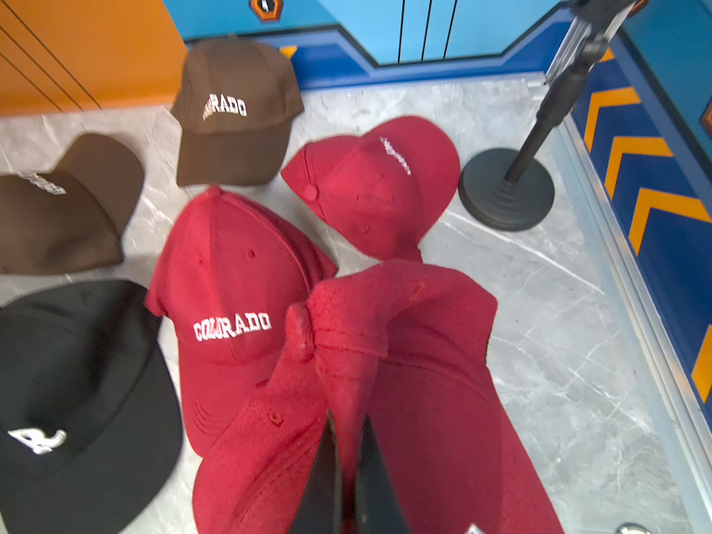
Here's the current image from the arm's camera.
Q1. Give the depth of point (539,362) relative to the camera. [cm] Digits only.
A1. 31.8

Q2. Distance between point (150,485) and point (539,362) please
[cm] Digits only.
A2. 39.4

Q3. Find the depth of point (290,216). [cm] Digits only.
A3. 39.5

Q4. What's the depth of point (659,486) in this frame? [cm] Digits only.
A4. 27.6

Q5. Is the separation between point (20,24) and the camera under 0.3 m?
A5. Nope

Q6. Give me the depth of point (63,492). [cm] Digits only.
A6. 27.4

